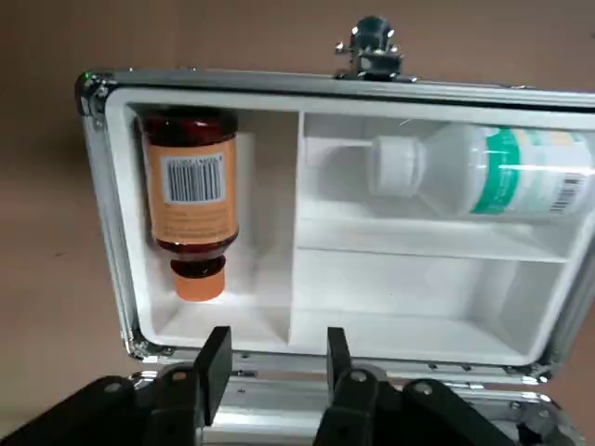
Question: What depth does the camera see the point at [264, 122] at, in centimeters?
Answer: 19 cm

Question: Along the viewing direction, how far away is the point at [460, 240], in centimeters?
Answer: 20 cm

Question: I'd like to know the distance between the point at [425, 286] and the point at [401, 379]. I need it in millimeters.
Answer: 58 mm

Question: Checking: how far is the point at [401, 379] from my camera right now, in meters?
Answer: 0.21 m

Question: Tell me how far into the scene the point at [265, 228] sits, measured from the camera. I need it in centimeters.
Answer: 21 cm

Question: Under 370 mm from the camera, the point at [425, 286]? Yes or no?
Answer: yes

